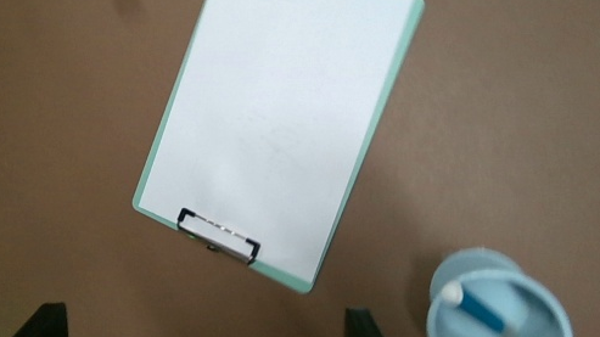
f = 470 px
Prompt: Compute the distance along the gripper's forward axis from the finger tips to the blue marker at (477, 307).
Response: About 210 millimetres.

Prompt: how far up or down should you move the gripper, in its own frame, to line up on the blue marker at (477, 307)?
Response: 97 millimetres down.

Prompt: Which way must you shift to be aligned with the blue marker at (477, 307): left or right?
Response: Right.

